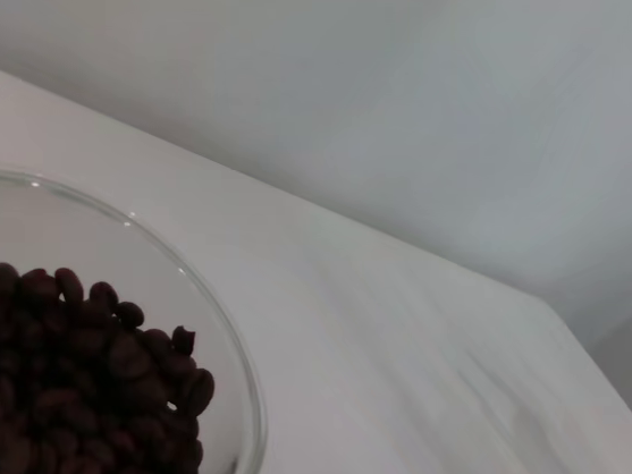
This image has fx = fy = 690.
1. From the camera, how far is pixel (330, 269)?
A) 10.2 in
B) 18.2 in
B
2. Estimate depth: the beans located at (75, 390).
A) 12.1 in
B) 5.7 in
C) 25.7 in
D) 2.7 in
B
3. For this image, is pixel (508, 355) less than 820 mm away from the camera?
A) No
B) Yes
B
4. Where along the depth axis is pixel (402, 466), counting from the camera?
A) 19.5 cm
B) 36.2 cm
B
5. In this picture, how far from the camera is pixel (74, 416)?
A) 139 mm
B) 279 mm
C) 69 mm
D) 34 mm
A
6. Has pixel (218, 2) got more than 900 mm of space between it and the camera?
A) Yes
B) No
B
